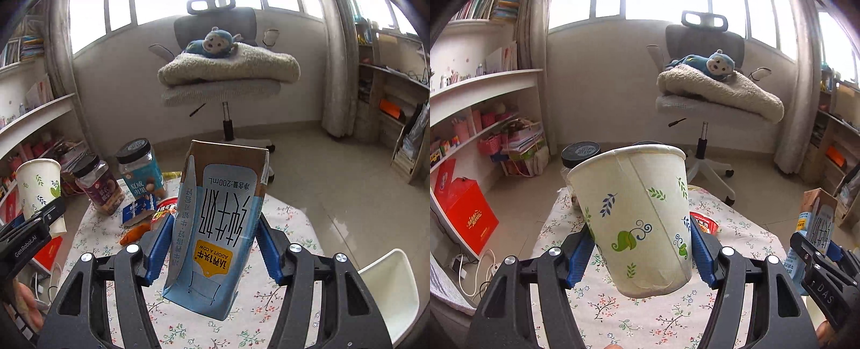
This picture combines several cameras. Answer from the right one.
distance from camera to the spot at (645, 101)?

109.8 cm

distance from camera to the cup at (637, 220)?

7.7 cm

distance from camera to the spot at (746, 160)?

127.5 cm

distance from camera to the spot at (665, 141)?

127.9 cm

distance from camera to the spot at (569, 262)?

6.8 cm

